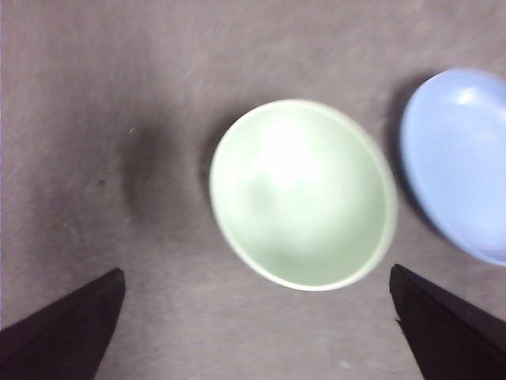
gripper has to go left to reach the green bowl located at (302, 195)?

nope

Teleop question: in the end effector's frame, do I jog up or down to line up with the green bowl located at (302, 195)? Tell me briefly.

It's down in the gripper's frame.

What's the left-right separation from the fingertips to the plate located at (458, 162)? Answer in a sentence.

Lining my fingers up with the plate takes a sideways move of 19.7 centimeters right.

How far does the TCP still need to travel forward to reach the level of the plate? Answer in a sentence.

Moving straight along its axis, the tool tip reaches the level of the plate after 24.1 centimeters.

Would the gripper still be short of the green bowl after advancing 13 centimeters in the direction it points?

yep

